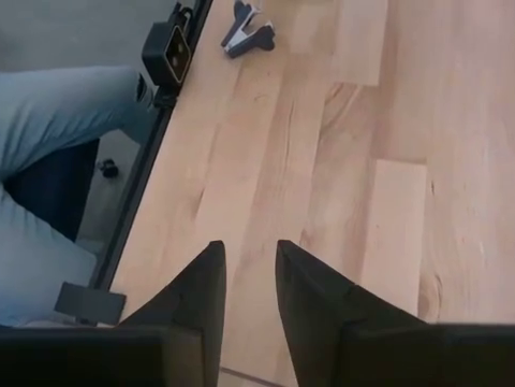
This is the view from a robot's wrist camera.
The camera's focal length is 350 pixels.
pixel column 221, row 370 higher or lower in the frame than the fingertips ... Lower
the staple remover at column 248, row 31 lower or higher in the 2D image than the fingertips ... Higher
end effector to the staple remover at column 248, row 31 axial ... 30.8 cm
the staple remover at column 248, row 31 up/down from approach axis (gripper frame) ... Up 8.8 cm
